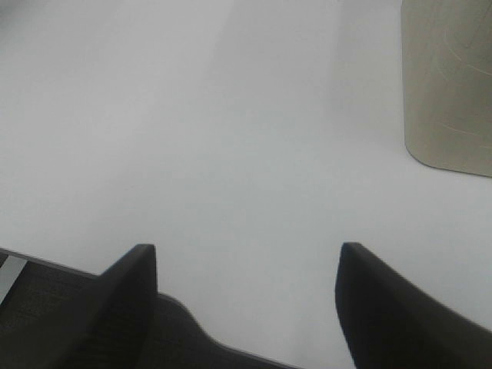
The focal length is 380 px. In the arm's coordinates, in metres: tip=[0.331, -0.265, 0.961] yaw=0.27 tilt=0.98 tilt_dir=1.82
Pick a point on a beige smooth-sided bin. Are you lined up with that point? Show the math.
Beige smooth-sided bin: at (447, 34)
Spot straight below the gripper: below the picture
Gap right in the picture ≈ 0.153 m
Gap up in the picture ≈ 0.204 m
Picture right, in the arm's axes = (cos(yaw), sin(yaw)) = (cos(0.27), sin(0.27)) = (0.964, 0.267)
Picture up, in the arm's axes = (-sin(yaw), cos(yaw)) = (-0.267, 0.964)
Move = gap right · picture right + gap up · picture up = 0.153 · (0.964, 0.267) + 0.204 · (-0.267, 0.964) = (0.093, 0.238) m
Target = tip + move = (0.331, -0.265) + (0.093, 0.238) = (0.424, -0.027) m
Length of the move = √(0.093² + 0.238²) = 0.256 m
Lined up (within 0.02 m)? 0.256 ≥ 0.02, so no
